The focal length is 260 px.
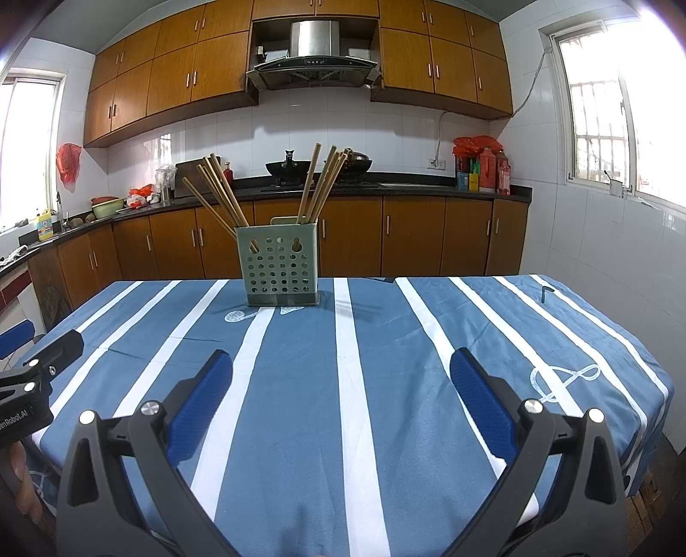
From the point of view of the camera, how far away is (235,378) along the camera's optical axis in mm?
283

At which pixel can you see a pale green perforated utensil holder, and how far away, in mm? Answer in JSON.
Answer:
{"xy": [281, 270], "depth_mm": 432}

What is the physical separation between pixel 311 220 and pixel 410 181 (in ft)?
6.132

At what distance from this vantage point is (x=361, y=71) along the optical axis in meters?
1.392

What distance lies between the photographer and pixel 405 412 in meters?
0.239

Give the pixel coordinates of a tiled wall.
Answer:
(600, 240)

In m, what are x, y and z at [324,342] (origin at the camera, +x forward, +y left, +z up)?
(0.358, 0.024, -0.087)

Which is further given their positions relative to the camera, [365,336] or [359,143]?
[359,143]

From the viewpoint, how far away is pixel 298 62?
1238 mm

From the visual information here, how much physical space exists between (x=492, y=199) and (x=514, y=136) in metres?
0.714

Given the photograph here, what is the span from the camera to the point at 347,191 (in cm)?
147.2

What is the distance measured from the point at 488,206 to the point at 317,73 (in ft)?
4.951

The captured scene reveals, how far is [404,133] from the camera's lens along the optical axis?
6.164 ft

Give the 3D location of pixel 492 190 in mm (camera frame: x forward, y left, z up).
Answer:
(1714, -1163, 684)

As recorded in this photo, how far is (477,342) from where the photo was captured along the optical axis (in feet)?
1.118

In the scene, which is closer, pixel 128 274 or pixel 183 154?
pixel 128 274

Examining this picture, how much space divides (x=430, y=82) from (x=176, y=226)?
1992mm

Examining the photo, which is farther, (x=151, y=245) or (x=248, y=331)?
(x=151, y=245)

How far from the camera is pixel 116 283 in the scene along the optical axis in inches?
21.17
